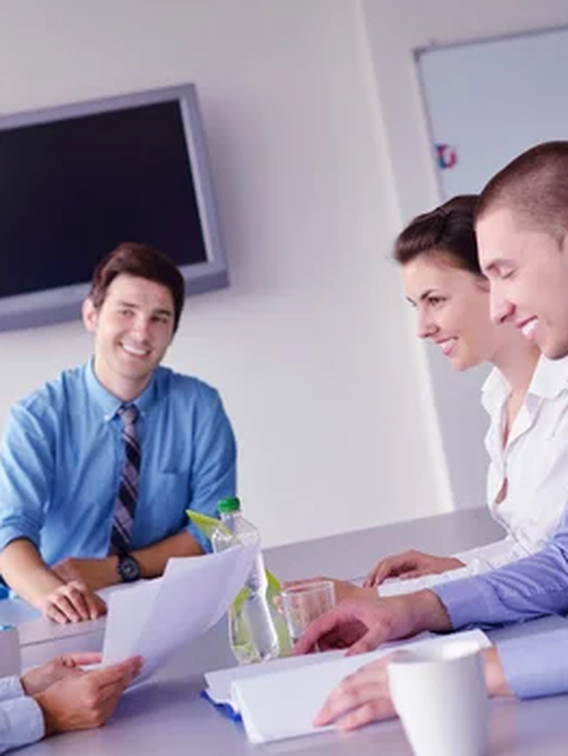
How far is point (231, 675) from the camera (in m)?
1.714
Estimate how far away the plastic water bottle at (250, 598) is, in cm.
192.4
